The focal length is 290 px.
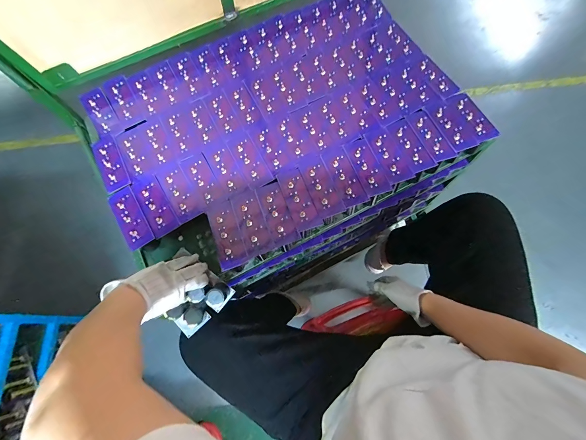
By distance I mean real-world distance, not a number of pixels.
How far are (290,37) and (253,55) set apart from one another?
0.112 m

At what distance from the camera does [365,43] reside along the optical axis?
74.1cm

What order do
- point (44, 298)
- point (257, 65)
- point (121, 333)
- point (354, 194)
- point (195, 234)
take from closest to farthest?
1. point (121, 333)
2. point (354, 194)
3. point (195, 234)
4. point (257, 65)
5. point (44, 298)

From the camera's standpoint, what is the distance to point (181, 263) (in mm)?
487

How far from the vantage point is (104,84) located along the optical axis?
0.693m

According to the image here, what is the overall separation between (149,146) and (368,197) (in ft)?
1.620

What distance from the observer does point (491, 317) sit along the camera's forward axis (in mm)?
448

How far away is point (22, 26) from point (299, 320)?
1.077 m

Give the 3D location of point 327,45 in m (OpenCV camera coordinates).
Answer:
(0.088, -0.445, 0.729)

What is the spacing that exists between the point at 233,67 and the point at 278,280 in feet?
2.065

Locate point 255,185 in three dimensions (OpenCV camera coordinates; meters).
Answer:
(-0.080, -0.071, 0.598)

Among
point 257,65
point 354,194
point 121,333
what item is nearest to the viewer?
point 121,333

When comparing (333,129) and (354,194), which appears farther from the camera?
(333,129)

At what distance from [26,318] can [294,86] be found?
904mm

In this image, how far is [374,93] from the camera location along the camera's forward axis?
2.193ft

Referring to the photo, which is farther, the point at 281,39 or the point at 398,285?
the point at 281,39

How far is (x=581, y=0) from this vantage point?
56.59 inches

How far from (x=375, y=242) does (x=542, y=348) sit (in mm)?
668

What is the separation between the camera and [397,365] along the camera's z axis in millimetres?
379

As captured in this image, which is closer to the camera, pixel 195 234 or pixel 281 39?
pixel 195 234

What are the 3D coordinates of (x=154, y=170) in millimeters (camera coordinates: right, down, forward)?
(-302, -107, 619)

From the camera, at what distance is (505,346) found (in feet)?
1.376

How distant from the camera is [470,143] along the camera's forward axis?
0.603 metres
